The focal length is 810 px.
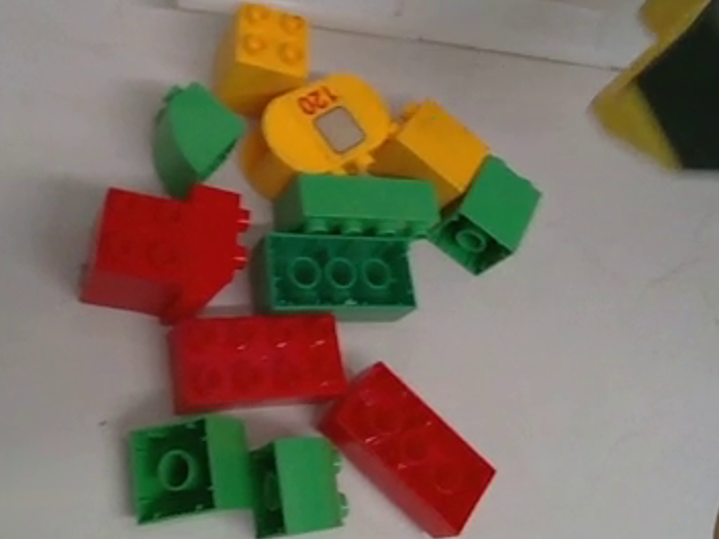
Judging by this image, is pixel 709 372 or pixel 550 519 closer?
pixel 550 519

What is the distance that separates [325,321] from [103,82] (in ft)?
0.456

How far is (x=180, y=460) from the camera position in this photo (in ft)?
0.912

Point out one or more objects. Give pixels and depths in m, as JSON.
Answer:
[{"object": "white translucent three-compartment plastic tray", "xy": [331, 1], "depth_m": 0.360}]

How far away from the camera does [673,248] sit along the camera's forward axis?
44.9 cm

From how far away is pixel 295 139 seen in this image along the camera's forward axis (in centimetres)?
32.7

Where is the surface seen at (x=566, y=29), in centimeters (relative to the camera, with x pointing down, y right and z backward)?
(-12.5, 10.8, -41.8)

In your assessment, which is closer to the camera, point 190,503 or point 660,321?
point 190,503

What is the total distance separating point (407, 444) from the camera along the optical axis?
1.027ft

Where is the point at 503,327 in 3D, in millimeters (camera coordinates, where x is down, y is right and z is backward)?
(26, 66, -379)

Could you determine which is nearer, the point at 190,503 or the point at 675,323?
the point at 190,503

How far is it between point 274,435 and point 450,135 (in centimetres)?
15.4

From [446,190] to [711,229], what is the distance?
195 mm

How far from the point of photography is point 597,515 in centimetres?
36.7

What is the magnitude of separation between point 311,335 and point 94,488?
95mm

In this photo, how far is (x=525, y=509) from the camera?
0.351 m

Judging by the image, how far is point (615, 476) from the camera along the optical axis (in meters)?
0.378

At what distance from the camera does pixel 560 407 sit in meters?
0.378
